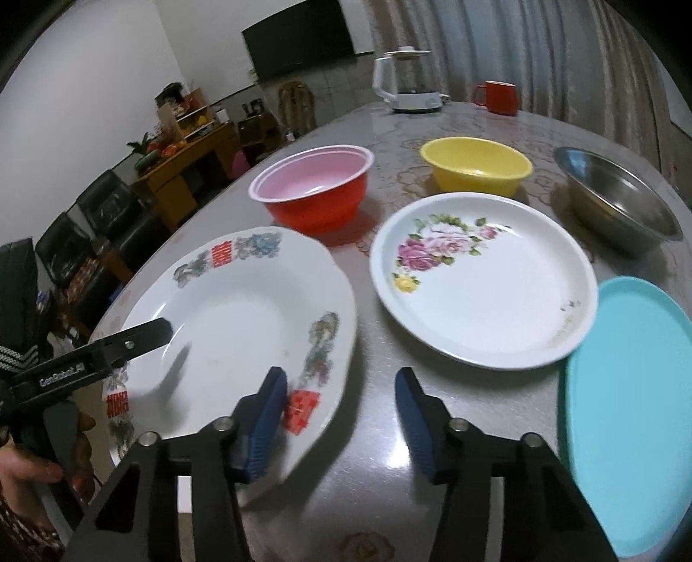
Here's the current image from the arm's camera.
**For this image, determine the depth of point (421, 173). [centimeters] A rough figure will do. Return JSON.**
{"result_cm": 28}

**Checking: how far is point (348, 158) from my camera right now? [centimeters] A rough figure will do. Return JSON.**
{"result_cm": 24}

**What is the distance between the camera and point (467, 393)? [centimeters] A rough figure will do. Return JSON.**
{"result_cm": 12}

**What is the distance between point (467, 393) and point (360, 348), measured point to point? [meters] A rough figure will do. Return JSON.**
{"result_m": 0.07}

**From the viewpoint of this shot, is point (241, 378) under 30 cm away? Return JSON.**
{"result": true}

